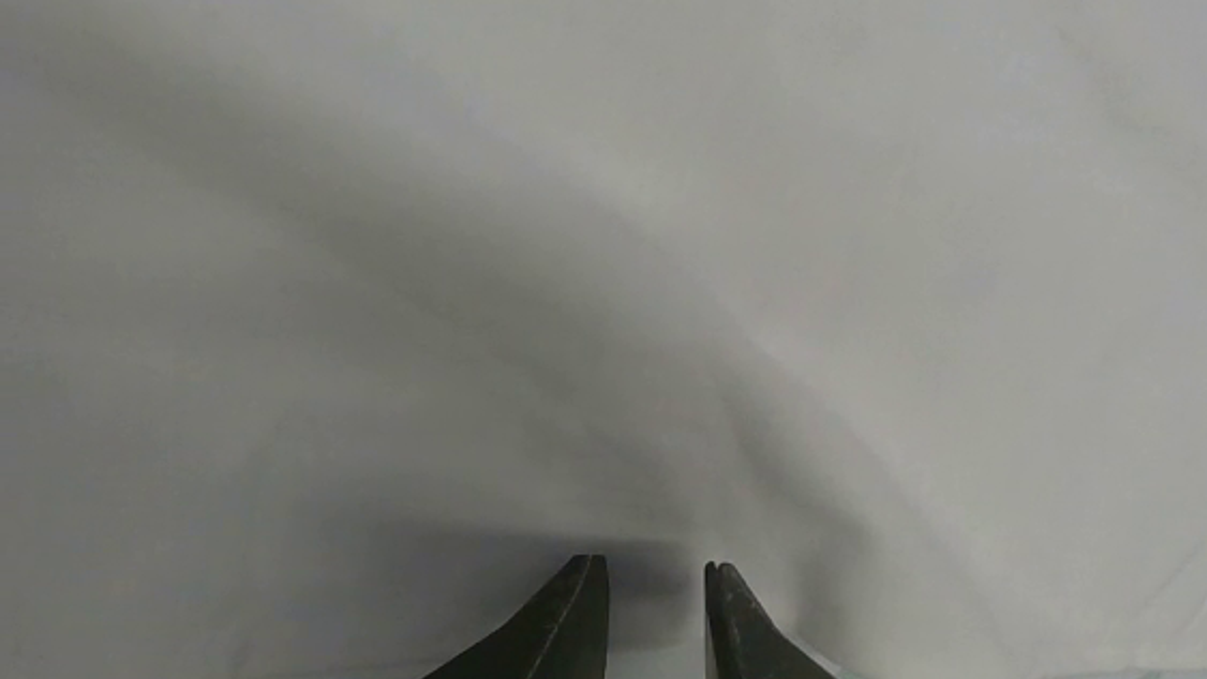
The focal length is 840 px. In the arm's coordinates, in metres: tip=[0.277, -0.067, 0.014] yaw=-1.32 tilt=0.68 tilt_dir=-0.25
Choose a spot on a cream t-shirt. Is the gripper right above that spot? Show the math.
Cream t-shirt: at (687, 198)
Spot straight below the gripper: (637, 558)
Offset right in the image ≈ 0.009 m
Offset up in the image ≈ 0.066 m
Image right, in the arm's axes = (cos(yaw), sin(yaw)) = (cos(-1.32), sin(-1.32)) = (0.248, -0.969)
Image up, in the arm's axes = (-sin(yaw), cos(yaw)) = (0.969, 0.248)
Move = offset right × image right + offset up × image up = 0.009 × (0.248, -0.969) + 0.066 × (0.969, 0.248) = (0.066, 0.008) m
Goal = tip + move = (0.277, -0.067) + (0.066, 0.008) = (0.343, -0.059) m
Distance to move = √(0.066² + 0.008²) = 0.066 m
Lined up (within 0.02 m)? 0.066 ≥ 0.02, so no
